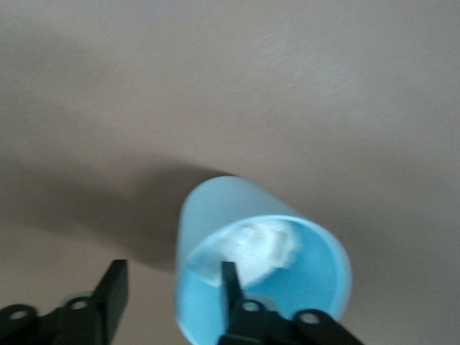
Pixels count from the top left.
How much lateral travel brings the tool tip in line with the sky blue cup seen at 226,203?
Right by 2.6 cm.

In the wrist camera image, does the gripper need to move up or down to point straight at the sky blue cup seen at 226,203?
Up.

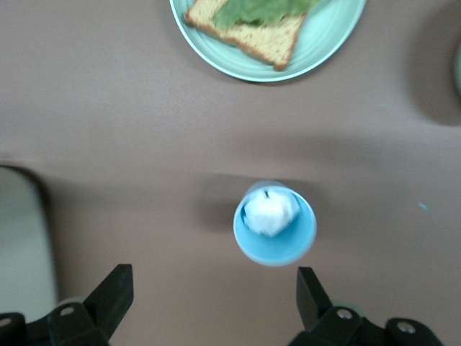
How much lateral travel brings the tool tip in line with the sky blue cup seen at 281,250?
Right by 6.0 cm.

